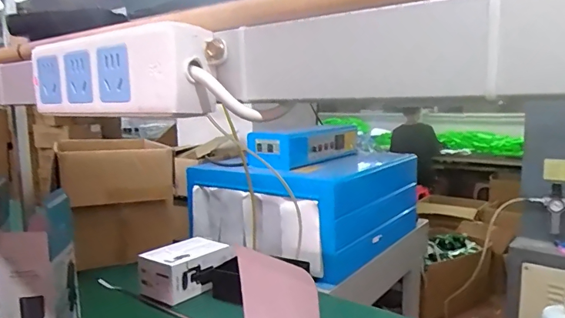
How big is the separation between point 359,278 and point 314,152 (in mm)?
593

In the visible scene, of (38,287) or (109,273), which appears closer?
(38,287)

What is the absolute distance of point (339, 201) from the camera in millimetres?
1658

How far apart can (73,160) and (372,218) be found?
1.202 metres

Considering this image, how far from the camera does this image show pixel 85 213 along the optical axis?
56.28 inches

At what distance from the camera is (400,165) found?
7.072 ft

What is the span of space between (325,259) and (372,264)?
0.366 metres

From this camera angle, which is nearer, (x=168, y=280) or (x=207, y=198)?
(x=168, y=280)

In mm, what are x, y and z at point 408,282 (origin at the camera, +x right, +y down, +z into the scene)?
(647, 633, 2234)

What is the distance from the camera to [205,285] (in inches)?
51.08

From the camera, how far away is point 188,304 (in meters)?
1.285

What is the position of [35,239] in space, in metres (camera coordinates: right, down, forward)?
(-0.516, 0.169, 0.916)

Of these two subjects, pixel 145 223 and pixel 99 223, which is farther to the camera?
pixel 145 223

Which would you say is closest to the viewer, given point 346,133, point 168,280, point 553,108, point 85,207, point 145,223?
point 168,280

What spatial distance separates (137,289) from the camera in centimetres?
127.0

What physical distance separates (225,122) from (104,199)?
94.8 centimetres

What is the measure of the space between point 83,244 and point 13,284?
55.3 centimetres

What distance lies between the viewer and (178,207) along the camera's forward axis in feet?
6.868

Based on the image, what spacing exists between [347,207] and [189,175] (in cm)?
72.9

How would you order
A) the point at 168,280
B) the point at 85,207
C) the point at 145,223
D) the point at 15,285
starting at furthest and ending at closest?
the point at 145,223 > the point at 85,207 > the point at 168,280 > the point at 15,285

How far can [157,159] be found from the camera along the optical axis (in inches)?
58.47

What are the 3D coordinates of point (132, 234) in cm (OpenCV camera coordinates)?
(-55.4, 28.0, 162.0)

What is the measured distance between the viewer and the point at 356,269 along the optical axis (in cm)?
179.9
